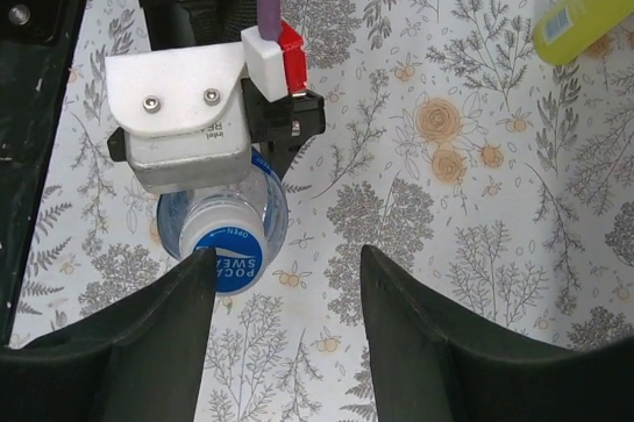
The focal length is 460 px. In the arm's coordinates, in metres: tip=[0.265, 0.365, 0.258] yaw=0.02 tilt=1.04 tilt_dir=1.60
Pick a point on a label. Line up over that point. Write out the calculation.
Label: at (237, 248)
Going straight down, the gripper lands at: (293, 267)
Error right in the picture ≈ -0.017 m
Error up in the picture ≈ 0.002 m
Picture right, in the arm's axes = (cos(yaw), sin(yaw)) = (cos(0.02), sin(0.02)) = (1.000, 0.020)
Picture up, in the arm's axes = (-sin(yaw), cos(yaw)) = (-0.020, 1.000)
Move = error right · picture right + error up · picture up = -0.017 · (1.000, 0.020) + 0.002 · (-0.020, 1.000) = (-0.017, 0.002) m
New position = tip + move = (0.265, 0.365) + (-0.017, 0.002) = (0.248, 0.367) m
Length of the move = √((-0.017)² + 0.002²) = 0.017 m
Lined up already (within 0.02 m)? 0.017 < 0.02, so yes
